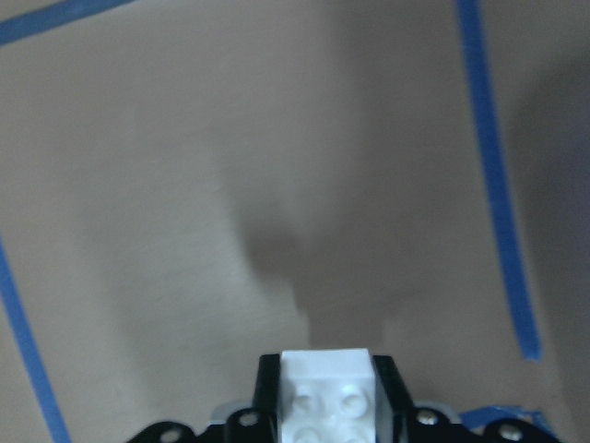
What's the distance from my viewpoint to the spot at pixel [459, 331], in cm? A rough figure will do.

Roughly 21 cm.

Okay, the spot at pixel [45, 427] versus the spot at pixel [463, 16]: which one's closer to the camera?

It looks like the spot at pixel [463, 16] is nearer.

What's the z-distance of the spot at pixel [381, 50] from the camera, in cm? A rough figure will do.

Around 20 cm.

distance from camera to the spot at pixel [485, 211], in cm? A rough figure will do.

Somewhere near 21 cm.

